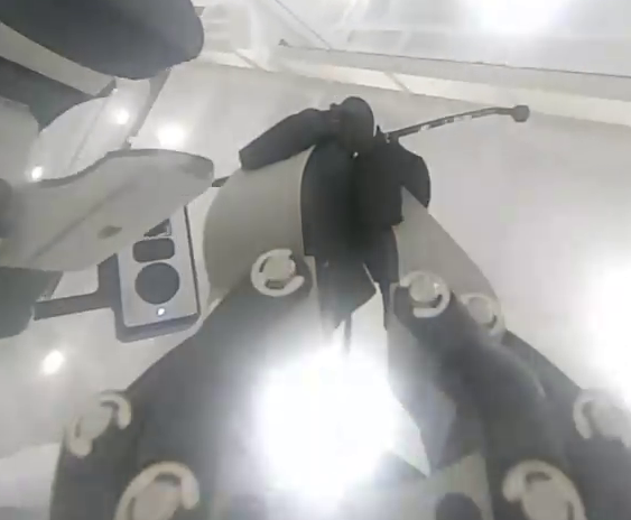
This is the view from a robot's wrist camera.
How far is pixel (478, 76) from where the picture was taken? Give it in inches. 90.6 in
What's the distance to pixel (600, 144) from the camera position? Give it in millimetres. 2137 mm
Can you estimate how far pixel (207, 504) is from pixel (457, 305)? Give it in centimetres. 5.1 cm
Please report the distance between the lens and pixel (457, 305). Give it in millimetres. 94 mm
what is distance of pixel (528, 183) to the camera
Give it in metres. 2.338 m
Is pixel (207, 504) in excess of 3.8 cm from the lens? yes
